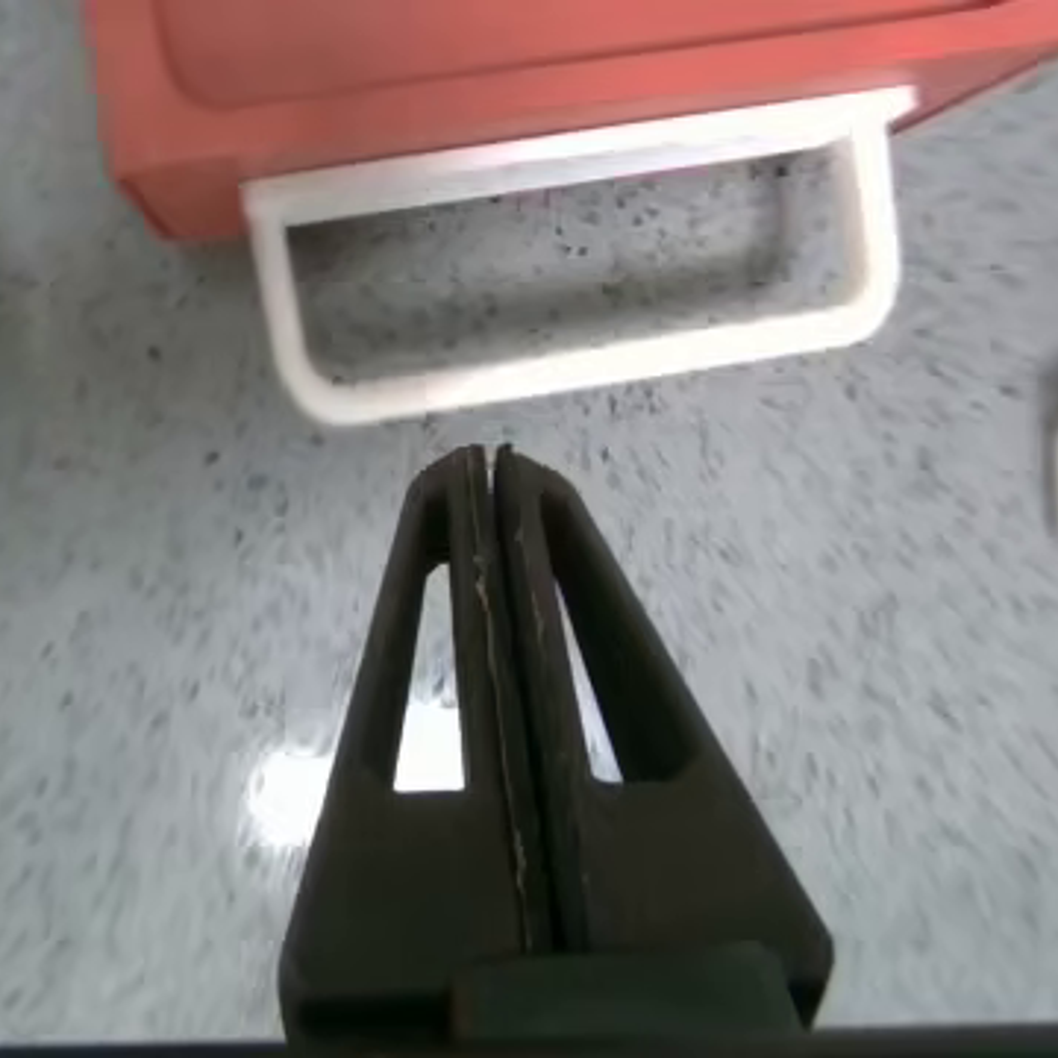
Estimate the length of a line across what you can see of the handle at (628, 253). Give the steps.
Physical span ≈ 14.8 cm
Edge pixels: (265, 307), (893, 214)
Span in the image = √((893 − 265)² + (307 − 214)²) = 635 px
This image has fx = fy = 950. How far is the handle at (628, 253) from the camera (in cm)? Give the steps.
Distance = focal length × physical span ÷ span in the image = 950 × 14.8 ÷ 635 = 22.1 cm
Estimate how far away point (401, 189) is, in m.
0.206
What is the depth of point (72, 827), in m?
0.261
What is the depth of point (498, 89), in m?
0.178
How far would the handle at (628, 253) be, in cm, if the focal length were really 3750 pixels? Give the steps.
Distance = focal length × physical span ÷ span in the image = 3750 × 14.8 ÷ 635 = 87.4 cm
